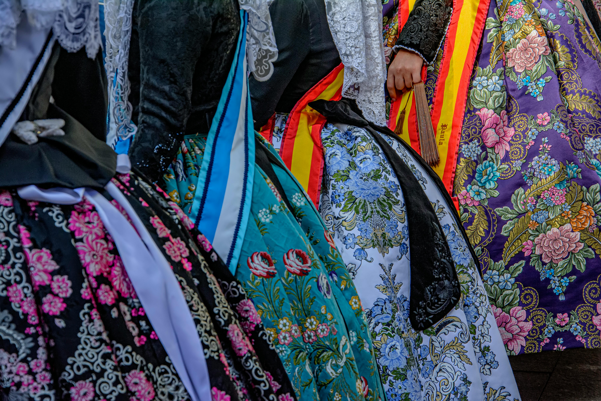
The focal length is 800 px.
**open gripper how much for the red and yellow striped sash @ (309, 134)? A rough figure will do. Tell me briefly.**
12cm, roughly.

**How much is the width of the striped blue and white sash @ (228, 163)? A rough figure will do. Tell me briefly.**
Best guess: 9cm.

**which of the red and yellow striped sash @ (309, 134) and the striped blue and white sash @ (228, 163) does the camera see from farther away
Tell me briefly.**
The red and yellow striped sash is farther.

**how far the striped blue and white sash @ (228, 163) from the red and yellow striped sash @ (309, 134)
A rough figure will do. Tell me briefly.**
About 38cm apart.

